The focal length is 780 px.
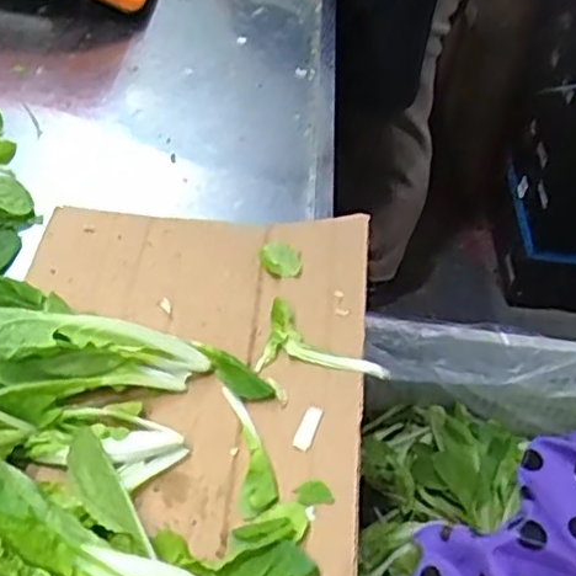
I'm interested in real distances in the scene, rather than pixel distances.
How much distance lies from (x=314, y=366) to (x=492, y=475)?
574 millimetres

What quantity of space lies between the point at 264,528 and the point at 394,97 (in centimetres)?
85.9

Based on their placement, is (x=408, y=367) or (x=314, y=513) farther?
(x=408, y=367)

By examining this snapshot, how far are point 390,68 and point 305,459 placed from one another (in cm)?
75.4

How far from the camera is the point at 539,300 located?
1.64 meters

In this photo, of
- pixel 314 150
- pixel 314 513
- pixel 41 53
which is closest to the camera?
pixel 314 513

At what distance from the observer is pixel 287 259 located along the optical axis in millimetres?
639

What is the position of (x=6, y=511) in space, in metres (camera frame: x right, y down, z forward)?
(-0.155, 0.122, 0.432)

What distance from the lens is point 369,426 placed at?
47.02 inches

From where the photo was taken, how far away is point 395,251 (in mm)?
1526

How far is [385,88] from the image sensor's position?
1175mm

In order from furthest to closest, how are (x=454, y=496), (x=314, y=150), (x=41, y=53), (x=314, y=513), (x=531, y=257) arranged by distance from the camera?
(x=531, y=257)
(x=454, y=496)
(x=41, y=53)
(x=314, y=150)
(x=314, y=513)

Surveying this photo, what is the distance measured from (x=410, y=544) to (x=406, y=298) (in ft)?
2.29

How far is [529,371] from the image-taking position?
43.36 inches

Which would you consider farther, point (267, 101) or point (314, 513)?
point (267, 101)

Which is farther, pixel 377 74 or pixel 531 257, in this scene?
pixel 531 257

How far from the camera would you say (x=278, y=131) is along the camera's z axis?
2.616ft

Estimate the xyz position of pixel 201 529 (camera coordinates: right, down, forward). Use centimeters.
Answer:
(-5.6, 15.5, 51.0)

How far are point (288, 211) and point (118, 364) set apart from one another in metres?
0.25

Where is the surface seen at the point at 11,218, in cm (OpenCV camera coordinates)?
(-24.3, -6.1, 67.5)

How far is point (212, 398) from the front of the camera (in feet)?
1.85

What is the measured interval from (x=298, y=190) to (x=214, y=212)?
0.08 m

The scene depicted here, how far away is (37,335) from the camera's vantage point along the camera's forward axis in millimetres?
531
